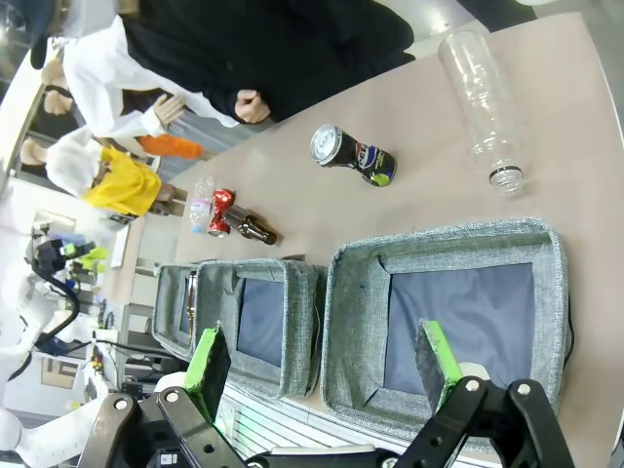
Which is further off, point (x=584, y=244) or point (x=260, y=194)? point (x=260, y=194)
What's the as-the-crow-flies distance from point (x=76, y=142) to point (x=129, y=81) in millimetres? around 1609 millimetres
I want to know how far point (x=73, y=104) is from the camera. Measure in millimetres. around 2180 millimetres
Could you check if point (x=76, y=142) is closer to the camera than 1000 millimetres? no
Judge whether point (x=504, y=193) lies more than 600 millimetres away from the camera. no
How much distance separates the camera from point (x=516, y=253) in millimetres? around 351 millimetres
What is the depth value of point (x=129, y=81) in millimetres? around 973 millimetres
